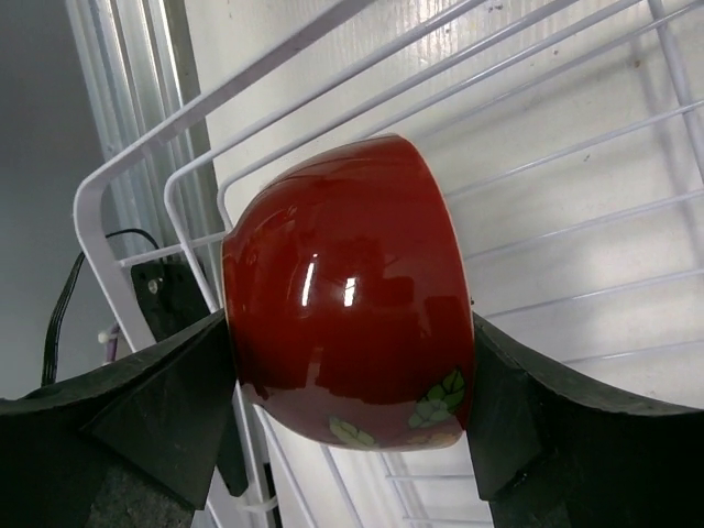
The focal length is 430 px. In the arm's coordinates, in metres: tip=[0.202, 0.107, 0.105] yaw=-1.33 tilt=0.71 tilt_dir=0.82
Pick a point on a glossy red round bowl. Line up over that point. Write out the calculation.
Glossy red round bowl: pixel (341, 297)
Spot straight below the gripper: (345, 315)
Error right in the picture ≈ 0.018 m
Error up in the picture ≈ 0.022 m
Picture right, in the arm's axes = (cos(yaw), sin(yaw)) = (cos(-1.33), sin(-1.33)) = (0.238, -0.971)
Picture up, in the arm's axes = (-sin(yaw), cos(yaw)) = (0.971, 0.238)
Move = error right × picture right + error up × picture up = 0.018 × (0.238, -0.971) + 0.022 × (0.971, 0.238) = (0.026, -0.012) m
Goal = tip + move = (0.202, 0.107) + (0.026, -0.012) = (0.228, 0.095) m
Length of the move = √(0.026² + (-0.012)²) = 0.029 m
Lined up to begin with (within 0.02 m)? 0.029 ≥ 0.02, so no
